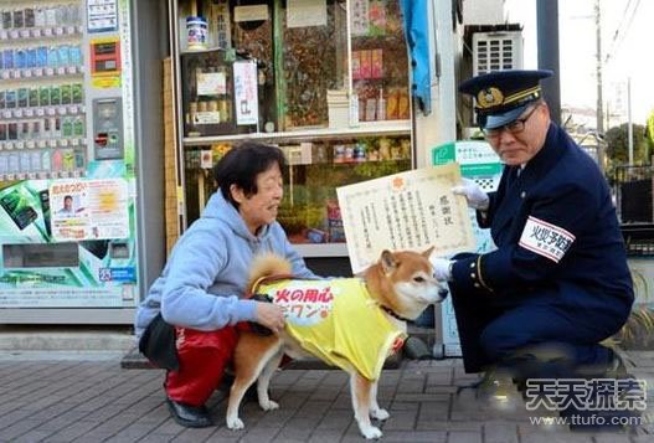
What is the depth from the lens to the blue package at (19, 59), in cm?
624.2
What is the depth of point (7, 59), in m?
6.266
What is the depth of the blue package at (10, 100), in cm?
627.0
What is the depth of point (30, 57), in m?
6.211
